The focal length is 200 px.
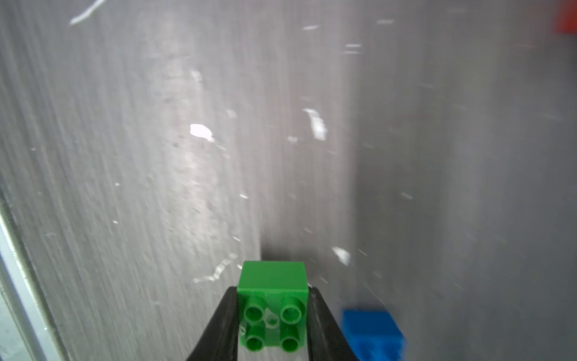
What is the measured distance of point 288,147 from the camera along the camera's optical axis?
0.109 metres

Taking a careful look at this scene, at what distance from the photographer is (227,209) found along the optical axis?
11.7 cm

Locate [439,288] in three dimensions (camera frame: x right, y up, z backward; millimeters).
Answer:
(103, -64, -130)

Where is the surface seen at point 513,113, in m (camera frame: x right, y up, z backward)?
(0.122, 0.033, -0.106)

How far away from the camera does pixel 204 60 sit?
9.9 cm

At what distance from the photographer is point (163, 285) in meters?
0.129

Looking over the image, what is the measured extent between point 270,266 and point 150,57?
112mm

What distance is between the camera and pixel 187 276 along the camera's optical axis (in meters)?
0.127

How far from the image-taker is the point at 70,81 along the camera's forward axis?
0.329ft

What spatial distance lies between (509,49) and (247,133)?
0.135 metres

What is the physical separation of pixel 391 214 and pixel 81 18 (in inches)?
7.20

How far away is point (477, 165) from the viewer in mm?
112

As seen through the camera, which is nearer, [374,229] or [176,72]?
[176,72]

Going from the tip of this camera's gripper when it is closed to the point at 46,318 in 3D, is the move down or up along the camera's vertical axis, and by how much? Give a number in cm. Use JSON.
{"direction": "down", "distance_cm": 3.4}

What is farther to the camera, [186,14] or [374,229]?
[374,229]

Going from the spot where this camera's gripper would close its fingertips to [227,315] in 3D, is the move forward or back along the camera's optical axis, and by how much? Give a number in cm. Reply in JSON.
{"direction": "back", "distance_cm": 2.1}

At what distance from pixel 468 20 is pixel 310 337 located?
152 mm

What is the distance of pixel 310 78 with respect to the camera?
0.331ft

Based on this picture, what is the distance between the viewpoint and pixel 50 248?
12.2 cm

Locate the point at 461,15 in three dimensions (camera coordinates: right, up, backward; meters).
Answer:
(0.085, 0.073, -0.095)

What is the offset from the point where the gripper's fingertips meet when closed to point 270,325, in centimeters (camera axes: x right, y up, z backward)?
(-0.5, -1.0, 0.3)

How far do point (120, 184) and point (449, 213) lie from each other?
0.622 ft

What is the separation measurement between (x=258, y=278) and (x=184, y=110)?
86mm

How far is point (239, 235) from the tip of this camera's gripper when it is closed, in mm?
41
